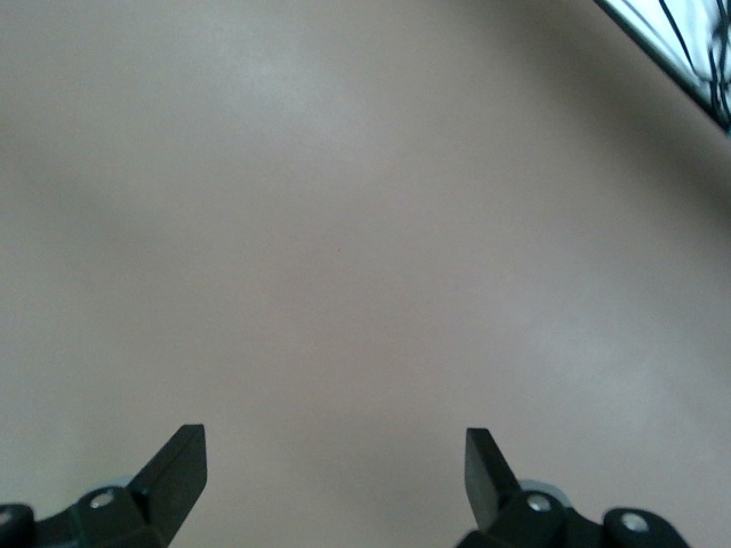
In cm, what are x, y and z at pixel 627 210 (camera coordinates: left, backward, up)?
(-31.9, -53.9, 8.0)

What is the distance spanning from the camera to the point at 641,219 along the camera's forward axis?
21.28 inches

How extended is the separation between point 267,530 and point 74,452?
266mm

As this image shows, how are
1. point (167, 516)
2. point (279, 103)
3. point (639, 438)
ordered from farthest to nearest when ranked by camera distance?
point (639, 438)
point (279, 103)
point (167, 516)

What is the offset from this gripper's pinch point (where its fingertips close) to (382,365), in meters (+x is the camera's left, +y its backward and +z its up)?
(-0.028, -0.388, -0.053)

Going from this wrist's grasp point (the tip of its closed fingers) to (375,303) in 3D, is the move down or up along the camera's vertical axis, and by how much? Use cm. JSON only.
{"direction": "up", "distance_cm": 2.6}

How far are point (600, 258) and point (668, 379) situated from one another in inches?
7.11

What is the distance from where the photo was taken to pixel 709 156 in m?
0.534

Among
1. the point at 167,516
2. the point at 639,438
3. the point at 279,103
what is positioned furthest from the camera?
the point at 639,438

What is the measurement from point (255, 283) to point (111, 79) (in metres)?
0.298

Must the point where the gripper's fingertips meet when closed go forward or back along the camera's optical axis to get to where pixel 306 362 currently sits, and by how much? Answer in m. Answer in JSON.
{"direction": "forward", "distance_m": 0.387}

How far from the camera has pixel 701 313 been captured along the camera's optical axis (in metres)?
0.550

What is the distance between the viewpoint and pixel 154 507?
0.116m

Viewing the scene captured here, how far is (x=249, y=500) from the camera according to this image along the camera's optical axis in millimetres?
564

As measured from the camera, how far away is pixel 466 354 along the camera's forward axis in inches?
21.73

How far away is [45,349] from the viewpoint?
0.548 m

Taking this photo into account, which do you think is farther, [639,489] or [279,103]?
[639,489]

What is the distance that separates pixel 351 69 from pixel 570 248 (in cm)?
34.4

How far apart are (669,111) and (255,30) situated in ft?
1.665

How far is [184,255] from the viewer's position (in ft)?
1.772

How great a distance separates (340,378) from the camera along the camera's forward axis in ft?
1.814

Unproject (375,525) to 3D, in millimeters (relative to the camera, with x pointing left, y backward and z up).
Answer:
(-9, -567, -323)

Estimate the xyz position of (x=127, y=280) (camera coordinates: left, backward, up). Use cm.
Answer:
(29.7, -54.2, -0.6)

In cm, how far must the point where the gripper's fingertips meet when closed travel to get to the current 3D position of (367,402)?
40.4

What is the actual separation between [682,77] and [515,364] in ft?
1.203

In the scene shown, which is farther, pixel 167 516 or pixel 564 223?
pixel 564 223
